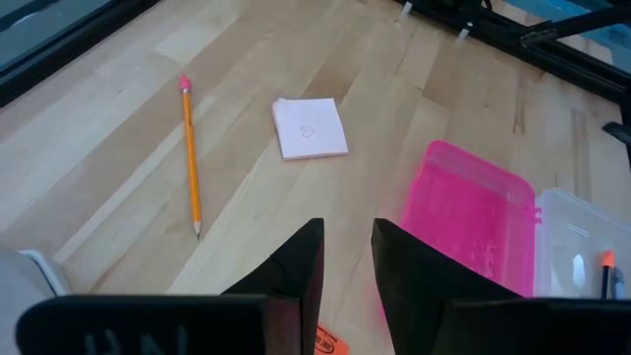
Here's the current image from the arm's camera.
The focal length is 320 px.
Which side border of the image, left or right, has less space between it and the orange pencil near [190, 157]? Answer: left
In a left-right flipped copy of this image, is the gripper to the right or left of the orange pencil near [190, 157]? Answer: left
